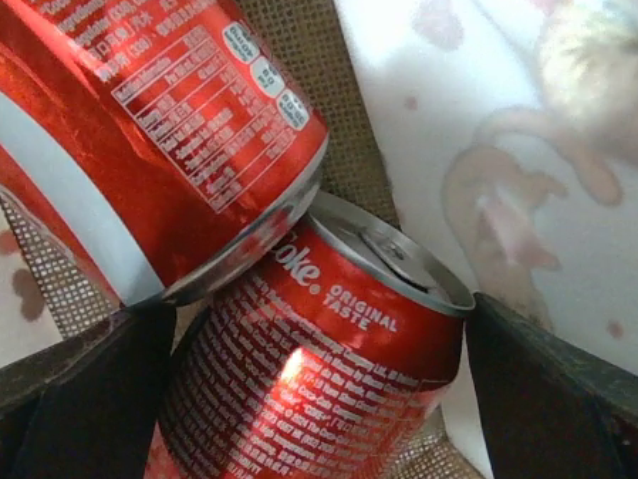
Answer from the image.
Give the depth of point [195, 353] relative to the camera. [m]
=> The depth is 0.119m.
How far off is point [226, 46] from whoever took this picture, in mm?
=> 98mm.
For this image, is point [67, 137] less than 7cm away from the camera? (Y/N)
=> N
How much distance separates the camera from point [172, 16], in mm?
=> Looks like 93mm.
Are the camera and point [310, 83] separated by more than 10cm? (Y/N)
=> Y
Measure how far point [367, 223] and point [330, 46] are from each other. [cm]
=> The distance is about 4.6cm.
